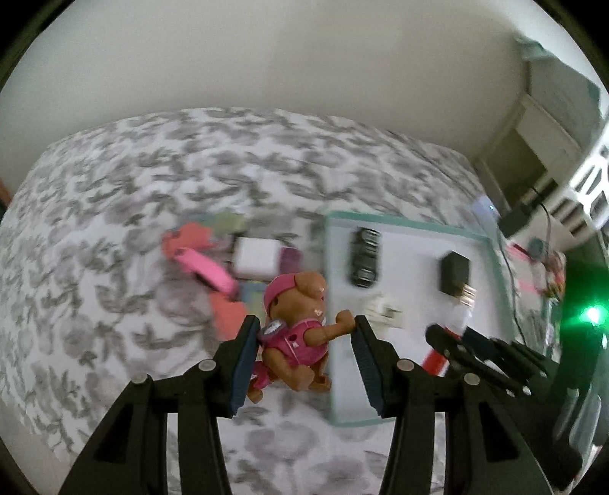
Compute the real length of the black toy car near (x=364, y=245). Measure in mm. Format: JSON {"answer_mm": 68}
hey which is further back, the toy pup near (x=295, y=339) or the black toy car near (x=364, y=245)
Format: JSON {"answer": "black toy car"}
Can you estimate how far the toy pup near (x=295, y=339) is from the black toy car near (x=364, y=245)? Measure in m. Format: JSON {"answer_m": 0.172}
